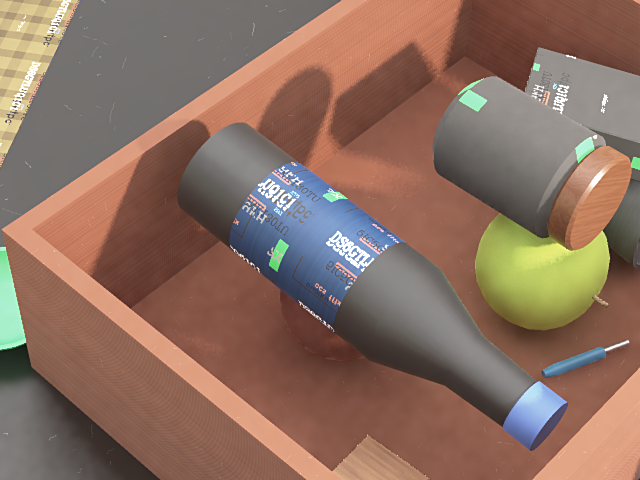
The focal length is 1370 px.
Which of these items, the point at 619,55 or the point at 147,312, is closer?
the point at 147,312

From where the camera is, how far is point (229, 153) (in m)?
0.72

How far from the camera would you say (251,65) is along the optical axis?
0.80 m

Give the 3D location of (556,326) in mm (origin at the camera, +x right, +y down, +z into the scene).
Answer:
(137, 50, 793)

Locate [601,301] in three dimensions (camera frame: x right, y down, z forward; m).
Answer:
(0.161, 0.035, 0.784)

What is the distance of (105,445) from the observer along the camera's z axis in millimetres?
762

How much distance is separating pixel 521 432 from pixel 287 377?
17.4 cm

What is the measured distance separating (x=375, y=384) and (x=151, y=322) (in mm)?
139

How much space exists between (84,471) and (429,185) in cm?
29.8

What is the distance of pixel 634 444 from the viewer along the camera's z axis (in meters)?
0.69

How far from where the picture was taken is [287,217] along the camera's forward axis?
2.315ft

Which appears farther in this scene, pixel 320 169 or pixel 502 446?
pixel 320 169

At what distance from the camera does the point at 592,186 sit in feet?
2.33

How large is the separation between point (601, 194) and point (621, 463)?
14.1 cm

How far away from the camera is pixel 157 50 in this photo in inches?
38.69

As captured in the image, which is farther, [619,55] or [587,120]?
[619,55]

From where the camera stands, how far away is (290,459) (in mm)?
620
